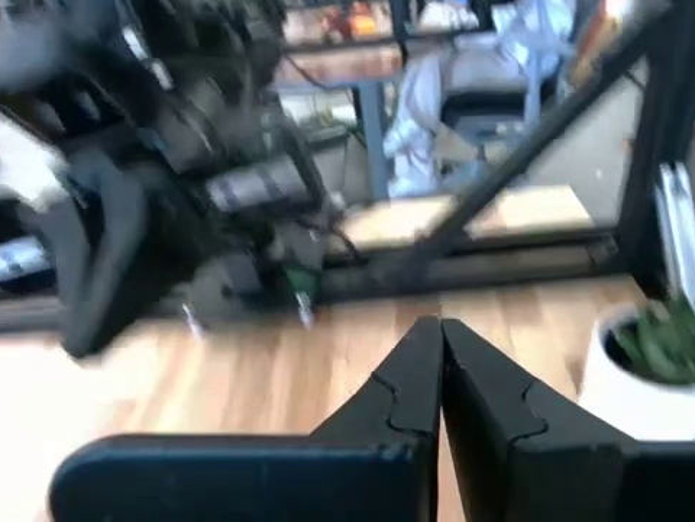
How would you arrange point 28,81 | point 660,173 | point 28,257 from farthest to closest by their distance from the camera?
point 660,173 > point 28,257 > point 28,81

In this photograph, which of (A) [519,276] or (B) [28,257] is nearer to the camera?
(B) [28,257]

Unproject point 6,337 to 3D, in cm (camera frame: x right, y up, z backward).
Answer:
(-35.1, -7.9, -51.7)

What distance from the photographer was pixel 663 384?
25.3 cm

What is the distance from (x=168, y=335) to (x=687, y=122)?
48.8 cm

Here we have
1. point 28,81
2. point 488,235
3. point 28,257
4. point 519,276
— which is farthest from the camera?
point 488,235

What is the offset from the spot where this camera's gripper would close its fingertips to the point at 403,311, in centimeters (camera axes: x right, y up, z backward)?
(3.3, -2.8, -33.8)

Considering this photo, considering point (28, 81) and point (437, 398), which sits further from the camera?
point (28, 81)

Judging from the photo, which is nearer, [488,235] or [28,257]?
[28,257]

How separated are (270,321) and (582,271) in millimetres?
305

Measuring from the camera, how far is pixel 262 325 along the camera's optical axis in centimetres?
46.3

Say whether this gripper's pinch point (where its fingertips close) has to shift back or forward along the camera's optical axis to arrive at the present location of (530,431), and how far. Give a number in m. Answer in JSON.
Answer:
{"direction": "back", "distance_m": 0.051}

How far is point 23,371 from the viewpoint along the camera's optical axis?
0.467 meters

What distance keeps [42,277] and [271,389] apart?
19.4 centimetres

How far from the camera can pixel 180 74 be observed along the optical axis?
0.787 ft

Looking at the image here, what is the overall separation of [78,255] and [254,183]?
8.2 cm

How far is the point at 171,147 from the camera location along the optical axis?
228 millimetres

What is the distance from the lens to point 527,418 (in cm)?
6.0

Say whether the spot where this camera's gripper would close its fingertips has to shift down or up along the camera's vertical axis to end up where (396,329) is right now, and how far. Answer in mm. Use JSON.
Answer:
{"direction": "down", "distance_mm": 43}

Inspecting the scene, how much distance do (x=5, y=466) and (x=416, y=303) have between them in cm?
35.3

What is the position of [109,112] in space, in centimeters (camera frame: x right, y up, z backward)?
(-10.7, 6.7, -22.3)

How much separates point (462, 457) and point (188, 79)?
0.228 m

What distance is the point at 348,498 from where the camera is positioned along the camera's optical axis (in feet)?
0.117

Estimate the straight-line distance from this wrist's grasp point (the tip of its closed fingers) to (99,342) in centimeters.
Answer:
13.9

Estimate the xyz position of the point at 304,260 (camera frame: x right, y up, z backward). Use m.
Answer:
(-0.040, 0.001, -0.462)

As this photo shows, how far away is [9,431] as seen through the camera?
0.407 metres

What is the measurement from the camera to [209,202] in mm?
233
